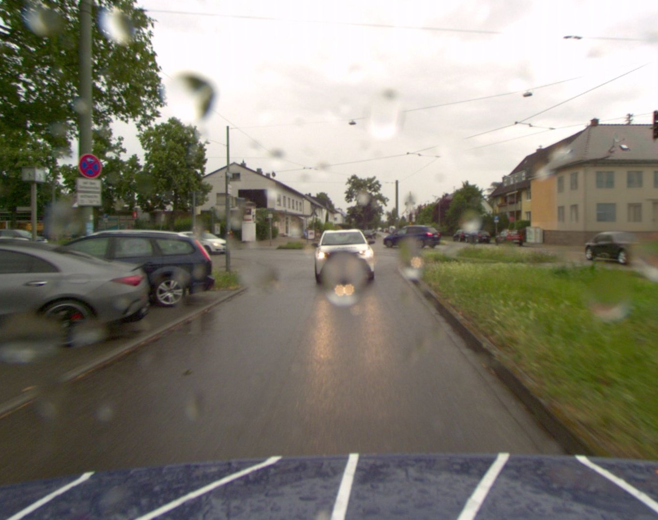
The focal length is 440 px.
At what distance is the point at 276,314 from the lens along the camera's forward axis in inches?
348

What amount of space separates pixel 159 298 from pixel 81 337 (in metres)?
2.97

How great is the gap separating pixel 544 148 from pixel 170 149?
52.4m

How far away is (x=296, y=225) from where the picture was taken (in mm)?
64789

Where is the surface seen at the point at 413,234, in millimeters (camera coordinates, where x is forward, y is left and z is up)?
(32201, -6343, 1919)

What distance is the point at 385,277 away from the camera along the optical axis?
14.1 meters

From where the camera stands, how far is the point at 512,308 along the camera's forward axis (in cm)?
704

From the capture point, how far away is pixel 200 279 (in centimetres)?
936

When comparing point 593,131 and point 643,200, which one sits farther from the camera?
point 593,131

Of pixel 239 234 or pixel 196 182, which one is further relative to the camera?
pixel 239 234

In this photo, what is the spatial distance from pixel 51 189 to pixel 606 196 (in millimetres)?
54004

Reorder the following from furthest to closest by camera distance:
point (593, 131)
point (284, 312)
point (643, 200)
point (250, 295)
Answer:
point (593, 131) → point (643, 200) → point (250, 295) → point (284, 312)

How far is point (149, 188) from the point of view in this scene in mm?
42876

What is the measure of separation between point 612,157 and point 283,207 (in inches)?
1483

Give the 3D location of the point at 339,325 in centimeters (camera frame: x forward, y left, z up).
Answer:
(764, -22, -111)

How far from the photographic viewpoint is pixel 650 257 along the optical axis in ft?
51.6

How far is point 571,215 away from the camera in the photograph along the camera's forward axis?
36.6 meters

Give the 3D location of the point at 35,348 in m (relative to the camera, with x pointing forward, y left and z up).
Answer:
(6.72, 4.18, -1.24)

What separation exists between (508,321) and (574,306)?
244cm

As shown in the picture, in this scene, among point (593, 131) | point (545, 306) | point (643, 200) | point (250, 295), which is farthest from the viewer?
point (593, 131)

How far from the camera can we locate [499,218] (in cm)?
4762

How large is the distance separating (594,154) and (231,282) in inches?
1355
